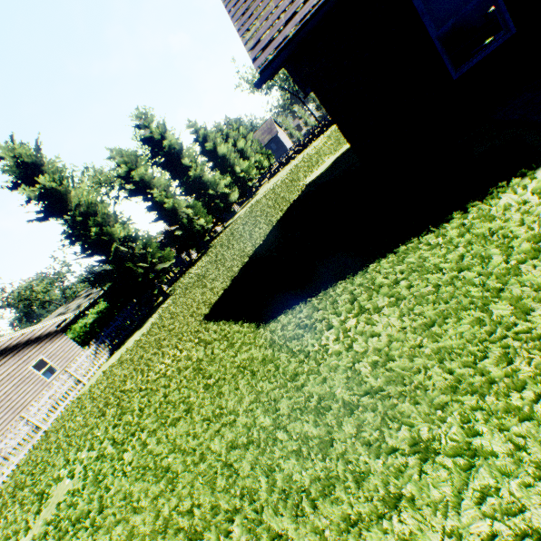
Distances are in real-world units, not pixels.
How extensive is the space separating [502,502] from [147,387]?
7183 mm

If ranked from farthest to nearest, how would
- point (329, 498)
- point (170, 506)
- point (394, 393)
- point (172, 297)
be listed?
point (172, 297), point (170, 506), point (394, 393), point (329, 498)

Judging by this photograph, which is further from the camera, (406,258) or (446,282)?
(406,258)

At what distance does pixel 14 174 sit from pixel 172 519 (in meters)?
19.5

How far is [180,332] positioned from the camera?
8.80 meters

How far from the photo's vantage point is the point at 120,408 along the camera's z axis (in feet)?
23.8

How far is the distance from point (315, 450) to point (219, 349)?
3.46 metres

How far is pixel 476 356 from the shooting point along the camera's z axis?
2.20m

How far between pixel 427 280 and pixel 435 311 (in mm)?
537

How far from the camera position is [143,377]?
797cm

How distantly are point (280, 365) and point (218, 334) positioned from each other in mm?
2823

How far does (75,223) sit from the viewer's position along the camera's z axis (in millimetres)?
17747

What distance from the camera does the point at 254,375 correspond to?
4.18 metres

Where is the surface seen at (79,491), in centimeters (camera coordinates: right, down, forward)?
(-351, 407, 536)

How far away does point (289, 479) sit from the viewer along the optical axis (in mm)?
2506

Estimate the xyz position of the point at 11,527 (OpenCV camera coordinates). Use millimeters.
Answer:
(-5705, 5669, 6427)

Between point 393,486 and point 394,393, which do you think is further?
point 394,393

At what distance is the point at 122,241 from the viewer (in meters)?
17.3

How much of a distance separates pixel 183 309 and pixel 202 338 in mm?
4591

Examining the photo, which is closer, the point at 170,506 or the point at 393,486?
the point at 393,486

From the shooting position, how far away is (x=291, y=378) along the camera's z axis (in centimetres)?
348

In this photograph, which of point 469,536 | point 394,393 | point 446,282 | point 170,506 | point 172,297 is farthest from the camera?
point 172,297

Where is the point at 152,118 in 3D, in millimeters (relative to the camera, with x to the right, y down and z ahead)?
(-11559, -14934, 28727)
